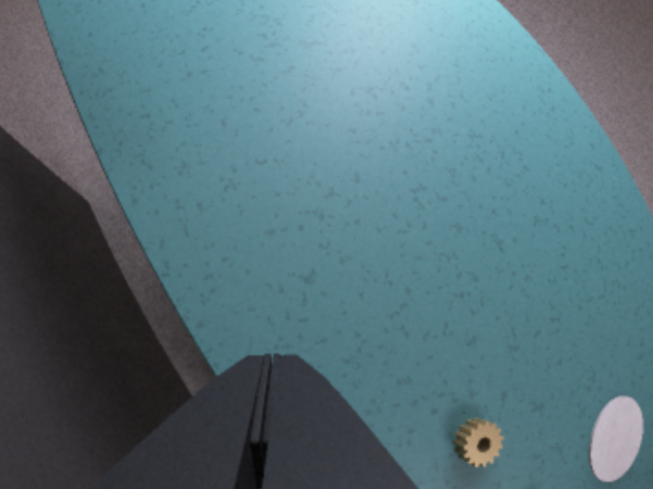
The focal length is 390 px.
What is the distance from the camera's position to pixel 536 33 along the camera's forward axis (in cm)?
143.0

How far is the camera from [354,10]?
0.409 metres

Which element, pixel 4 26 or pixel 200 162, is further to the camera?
pixel 4 26

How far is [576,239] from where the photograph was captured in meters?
0.374

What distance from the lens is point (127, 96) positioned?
1.126ft

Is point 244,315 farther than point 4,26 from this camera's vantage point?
No

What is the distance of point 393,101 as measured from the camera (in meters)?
0.379

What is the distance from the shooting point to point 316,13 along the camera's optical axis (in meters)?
0.400

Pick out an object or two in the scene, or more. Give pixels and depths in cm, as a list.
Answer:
- gear (470,438): 28.3 cm
- coaster (615,438): 32.0 cm

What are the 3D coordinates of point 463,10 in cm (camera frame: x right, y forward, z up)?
(18.3, 44.0, 32.0)

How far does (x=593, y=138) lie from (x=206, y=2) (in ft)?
1.659

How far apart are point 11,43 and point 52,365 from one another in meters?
1.563

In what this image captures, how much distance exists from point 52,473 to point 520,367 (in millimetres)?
457

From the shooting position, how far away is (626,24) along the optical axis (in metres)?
1.686

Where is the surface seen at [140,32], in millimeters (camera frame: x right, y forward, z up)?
(-206, 366, 250)

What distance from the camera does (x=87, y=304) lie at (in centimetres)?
58.8

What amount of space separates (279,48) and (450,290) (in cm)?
29.9
